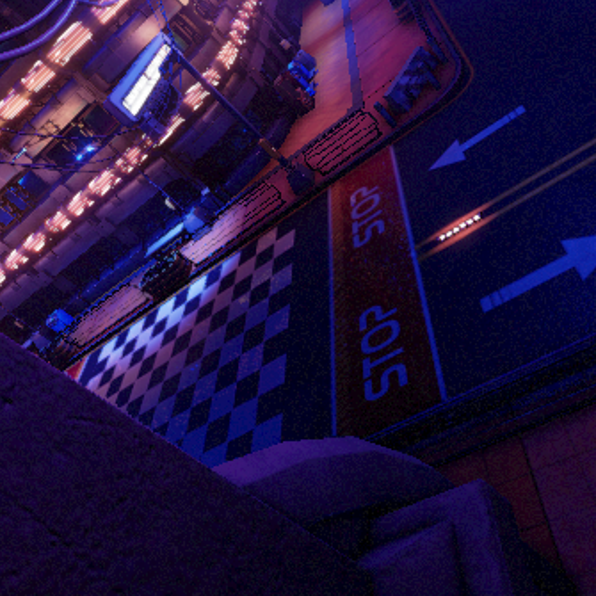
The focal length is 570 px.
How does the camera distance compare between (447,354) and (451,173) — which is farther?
(451,173)

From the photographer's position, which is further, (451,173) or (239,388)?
(239,388)

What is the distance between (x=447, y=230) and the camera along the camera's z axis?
13.7 m

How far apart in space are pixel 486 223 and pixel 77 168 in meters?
18.6

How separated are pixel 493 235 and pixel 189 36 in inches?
651

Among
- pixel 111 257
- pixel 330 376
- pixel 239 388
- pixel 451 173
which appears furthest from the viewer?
pixel 111 257

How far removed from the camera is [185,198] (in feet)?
84.9

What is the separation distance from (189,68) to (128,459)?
16614 mm

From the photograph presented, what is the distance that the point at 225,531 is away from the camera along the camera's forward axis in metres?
3.48

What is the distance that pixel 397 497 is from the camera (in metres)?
5.43

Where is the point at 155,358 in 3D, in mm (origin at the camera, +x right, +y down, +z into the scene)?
(-5050, 1945, 20755)

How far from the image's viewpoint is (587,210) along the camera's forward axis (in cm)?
1108

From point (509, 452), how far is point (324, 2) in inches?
1328

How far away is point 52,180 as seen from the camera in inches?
989

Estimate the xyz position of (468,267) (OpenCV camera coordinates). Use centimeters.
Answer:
(369, -75, 1247)

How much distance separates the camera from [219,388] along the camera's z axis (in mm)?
16618

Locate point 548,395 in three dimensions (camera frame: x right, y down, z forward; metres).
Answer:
(3.66, 1.33, 8.79)

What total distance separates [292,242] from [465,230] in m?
6.91

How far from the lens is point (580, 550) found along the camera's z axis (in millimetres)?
7977

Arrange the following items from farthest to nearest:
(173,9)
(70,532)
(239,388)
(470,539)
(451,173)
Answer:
(173,9) → (239,388) → (451,173) → (470,539) → (70,532)

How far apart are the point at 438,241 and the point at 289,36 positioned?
27.2 meters

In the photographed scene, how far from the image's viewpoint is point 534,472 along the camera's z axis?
8.92 meters
